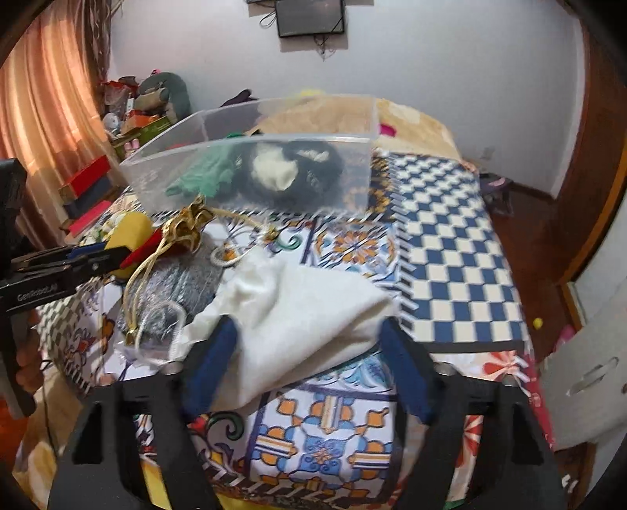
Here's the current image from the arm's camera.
From the camera's point of view, is the point at (x=234, y=393) or the point at (x=449, y=197) farther away? Return JSON.
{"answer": "point at (x=449, y=197)"}
Which is more close to camera, the point at (x=491, y=115) or the point at (x=283, y=235)? Return JSON.
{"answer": "point at (x=283, y=235)"}
Which of the point at (x=316, y=87) and the point at (x=158, y=176) is the camera farther from? Return JSON.
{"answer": "point at (x=316, y=87)"}
Work out how far the point at (x=269, y=317) is from the camera's viewpoint. I need it in centimeters. Return JSON.
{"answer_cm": 11.8}
Next, the distance between the point at (x=269, y=317) and the point at (x=234, y=393). I need it in centimeters. Return JSON.
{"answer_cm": 4.3}
Measure the point at (x=158, y=176) to the point at (x=316, y=87), straight line. I need it in centimeters. Return JSON.
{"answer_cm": 148.5}
